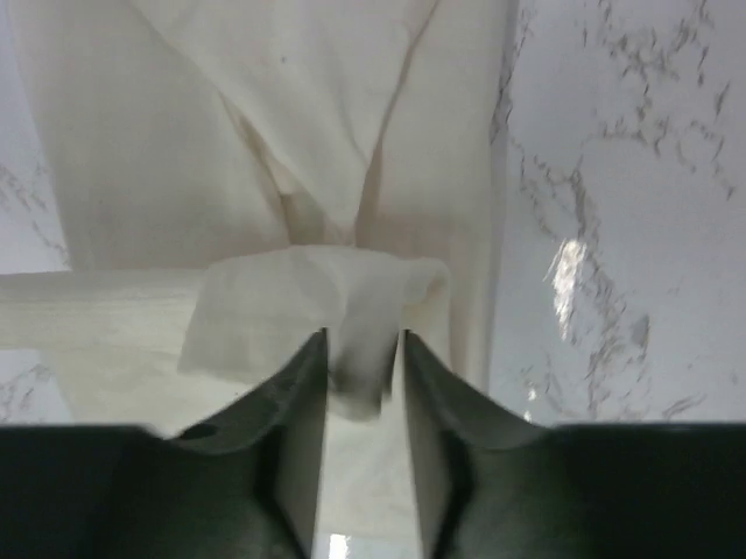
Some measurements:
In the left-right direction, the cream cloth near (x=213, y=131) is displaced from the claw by 72 millimeters left.
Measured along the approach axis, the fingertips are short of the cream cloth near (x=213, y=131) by 115 millimeters.
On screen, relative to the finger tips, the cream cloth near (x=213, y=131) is higher.
